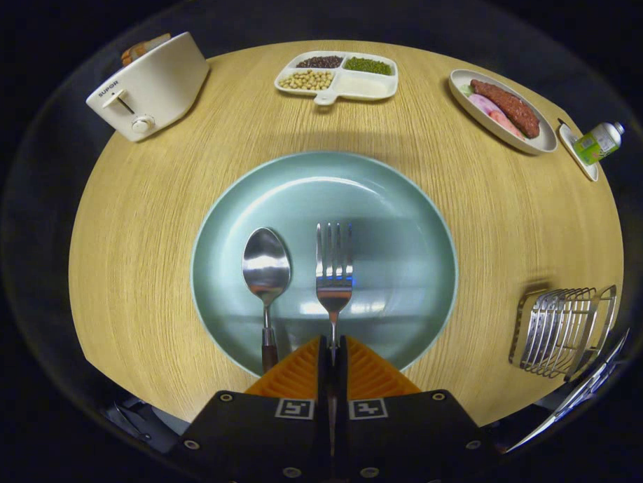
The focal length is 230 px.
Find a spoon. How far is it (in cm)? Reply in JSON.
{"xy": [265, 260], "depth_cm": 17.9}
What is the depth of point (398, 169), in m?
0.212
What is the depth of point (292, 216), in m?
0.191
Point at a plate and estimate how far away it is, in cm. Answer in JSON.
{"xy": [309, 188], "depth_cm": 19.4}
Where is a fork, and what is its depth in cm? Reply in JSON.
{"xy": [333, 273], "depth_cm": 17.2}
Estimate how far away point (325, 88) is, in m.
0.219
